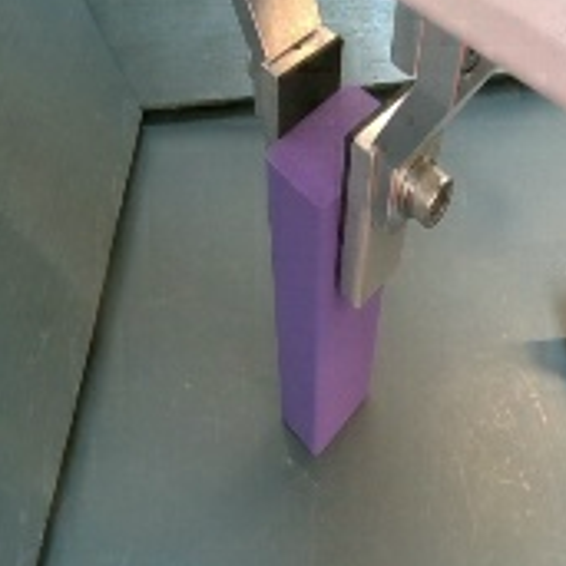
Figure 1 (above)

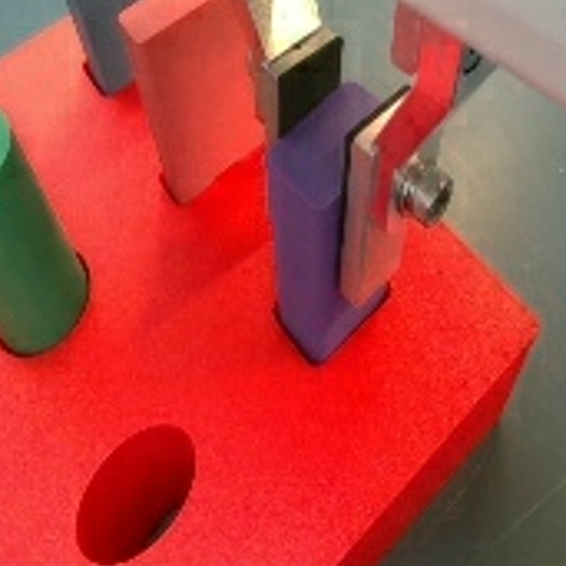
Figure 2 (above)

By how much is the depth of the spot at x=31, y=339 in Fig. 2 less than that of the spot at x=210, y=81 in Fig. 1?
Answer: 5.7 in
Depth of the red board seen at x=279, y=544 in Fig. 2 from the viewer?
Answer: 5.5 in
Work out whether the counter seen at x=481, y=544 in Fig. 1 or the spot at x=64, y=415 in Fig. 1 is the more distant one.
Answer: The spot at x=64, y=415 in Fig. 1
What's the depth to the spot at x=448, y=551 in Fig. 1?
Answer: 6.9 in
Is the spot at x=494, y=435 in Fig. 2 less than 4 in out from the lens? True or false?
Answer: False
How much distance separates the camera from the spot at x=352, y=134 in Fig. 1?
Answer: 4.6 in
